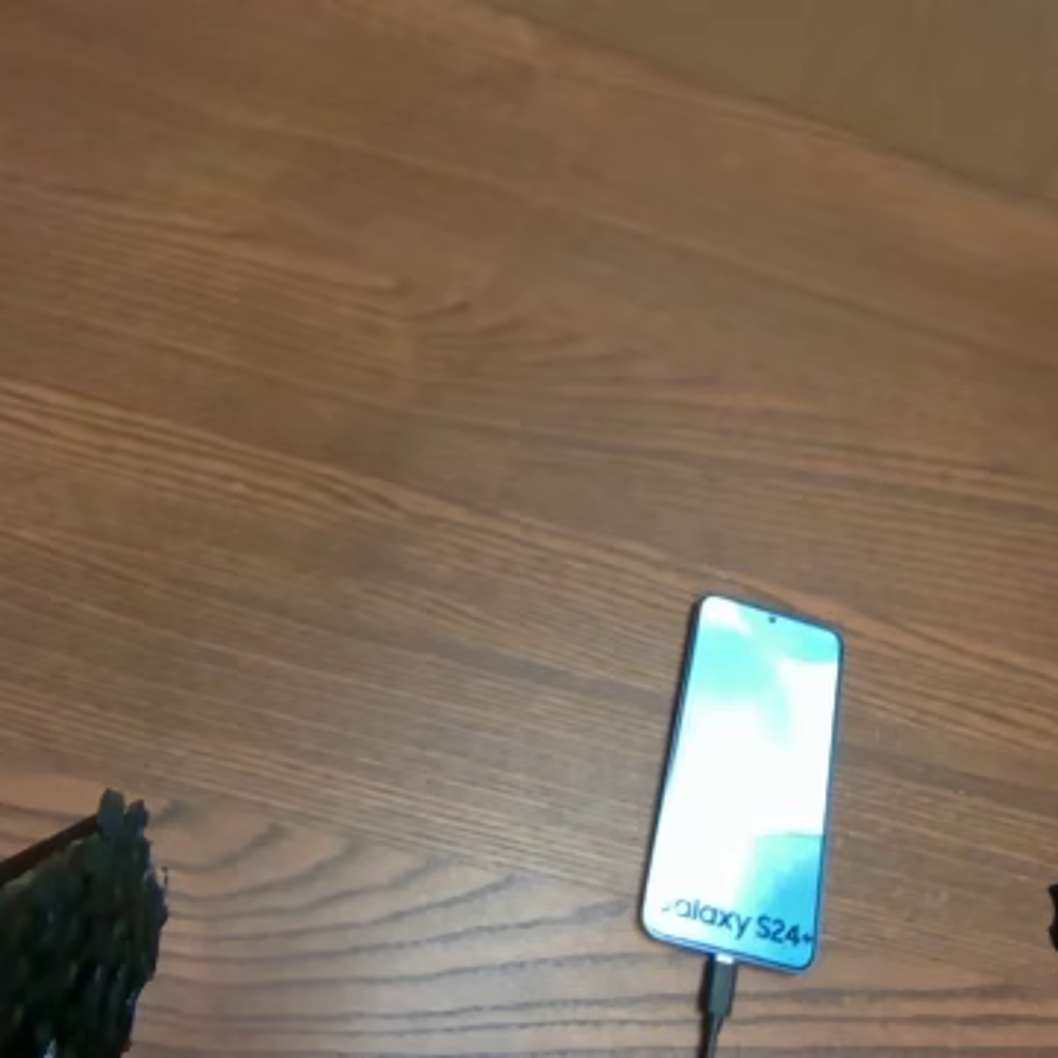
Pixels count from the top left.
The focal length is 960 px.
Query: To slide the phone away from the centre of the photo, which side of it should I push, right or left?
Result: left
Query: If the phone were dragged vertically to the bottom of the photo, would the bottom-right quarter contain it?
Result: yes
